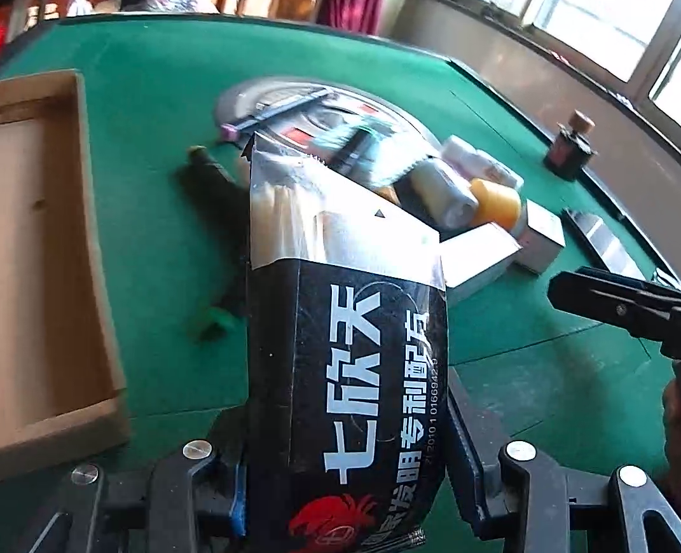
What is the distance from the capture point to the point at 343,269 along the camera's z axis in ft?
0.301

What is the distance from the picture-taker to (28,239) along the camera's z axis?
174 mm

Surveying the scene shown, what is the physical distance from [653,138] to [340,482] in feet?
4.768

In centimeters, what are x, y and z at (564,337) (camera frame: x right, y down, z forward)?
(16.3, 4.4, 25.1)

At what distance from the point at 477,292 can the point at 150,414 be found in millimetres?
212

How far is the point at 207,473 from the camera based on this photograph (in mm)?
73

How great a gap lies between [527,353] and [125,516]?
23.5 cm

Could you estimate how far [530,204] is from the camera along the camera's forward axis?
293 mm

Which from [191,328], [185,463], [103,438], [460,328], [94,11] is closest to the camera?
[185,463]

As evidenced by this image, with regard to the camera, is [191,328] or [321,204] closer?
[321,204]

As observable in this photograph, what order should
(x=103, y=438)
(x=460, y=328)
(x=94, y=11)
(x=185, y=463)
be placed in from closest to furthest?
(x=185, y=463) → (x=103, y=438) → (x=460, y=328) → (x=94, y=11)

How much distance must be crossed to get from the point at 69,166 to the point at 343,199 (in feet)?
0.762

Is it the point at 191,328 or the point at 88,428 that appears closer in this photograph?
the point at 88,428

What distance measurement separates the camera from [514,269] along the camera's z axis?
286 mm

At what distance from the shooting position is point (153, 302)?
0.182 m

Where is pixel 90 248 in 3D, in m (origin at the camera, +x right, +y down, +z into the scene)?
(-0.103, -0.012, 0.138)

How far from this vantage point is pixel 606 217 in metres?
0.447

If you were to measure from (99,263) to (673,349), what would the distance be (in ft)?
0.765

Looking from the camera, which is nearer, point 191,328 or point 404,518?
point 404,518

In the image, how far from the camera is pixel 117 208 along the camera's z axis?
21.6 cm

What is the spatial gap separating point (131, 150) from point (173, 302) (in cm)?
15.0

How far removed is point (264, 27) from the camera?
0.588 m

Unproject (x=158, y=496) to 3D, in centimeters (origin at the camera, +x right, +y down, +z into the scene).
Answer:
(-3.6, 4.2, 6.1)
